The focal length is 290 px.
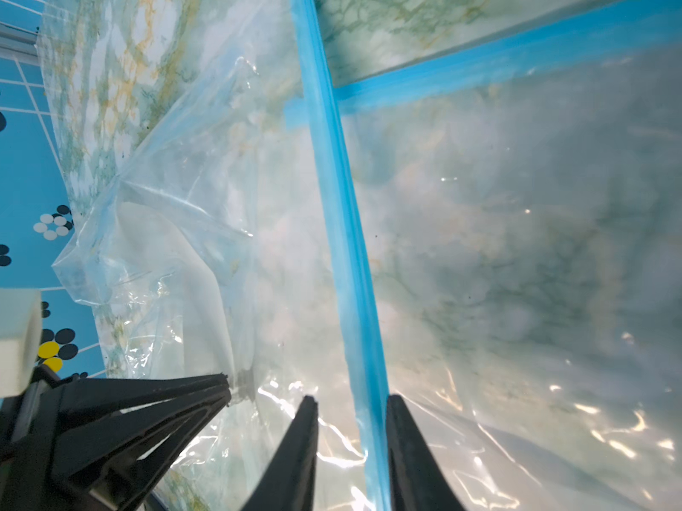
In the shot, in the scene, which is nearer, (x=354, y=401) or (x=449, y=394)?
(x=449, y=394)

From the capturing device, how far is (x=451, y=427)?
125 mm

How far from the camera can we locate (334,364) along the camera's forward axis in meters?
0.160

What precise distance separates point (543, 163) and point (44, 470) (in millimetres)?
236

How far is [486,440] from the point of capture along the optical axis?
0.383 feet

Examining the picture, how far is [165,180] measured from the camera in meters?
0.252

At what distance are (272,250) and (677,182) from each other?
0.549 feet

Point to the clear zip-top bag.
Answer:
[184, 247]

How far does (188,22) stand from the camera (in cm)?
19.9

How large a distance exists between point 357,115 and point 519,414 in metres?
0.131

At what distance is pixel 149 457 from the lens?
17.5 cm

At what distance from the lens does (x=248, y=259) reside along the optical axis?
0.193 metres

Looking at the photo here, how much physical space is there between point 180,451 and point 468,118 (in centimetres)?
23.2

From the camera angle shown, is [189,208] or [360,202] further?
[189,208]

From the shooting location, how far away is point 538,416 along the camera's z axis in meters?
0.104

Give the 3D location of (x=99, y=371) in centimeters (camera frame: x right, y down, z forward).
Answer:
(-48.2, 21.7, 58.0)

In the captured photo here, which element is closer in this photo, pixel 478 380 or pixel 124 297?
pixel 478 380

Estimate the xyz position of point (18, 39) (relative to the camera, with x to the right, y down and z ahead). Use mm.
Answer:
(-564, -350, 498)
